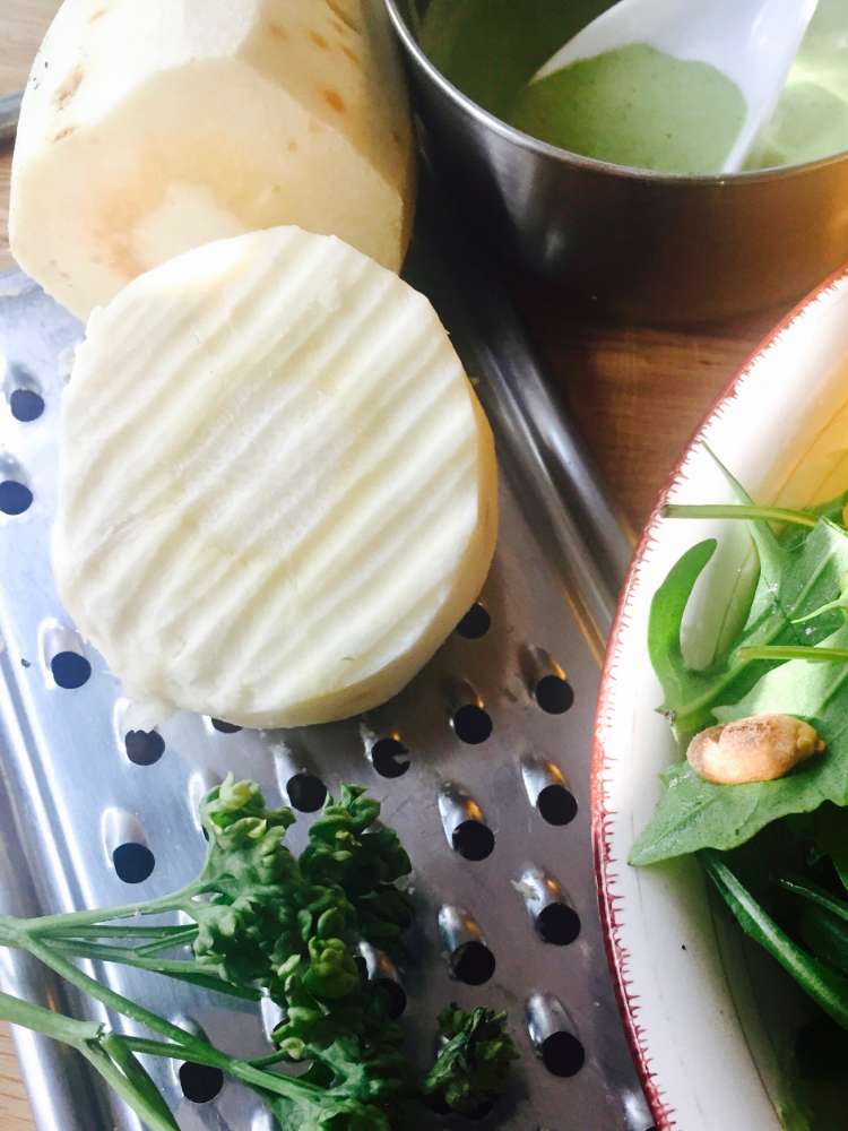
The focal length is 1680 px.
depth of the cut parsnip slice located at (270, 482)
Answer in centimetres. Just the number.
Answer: 19.8
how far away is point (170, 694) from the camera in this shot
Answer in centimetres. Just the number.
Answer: 19.8
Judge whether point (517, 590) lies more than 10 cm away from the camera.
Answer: Yes.
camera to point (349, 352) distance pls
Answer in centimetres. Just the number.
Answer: 20.1
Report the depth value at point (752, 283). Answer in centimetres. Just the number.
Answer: 21.4
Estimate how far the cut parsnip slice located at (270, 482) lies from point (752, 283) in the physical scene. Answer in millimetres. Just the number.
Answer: 67
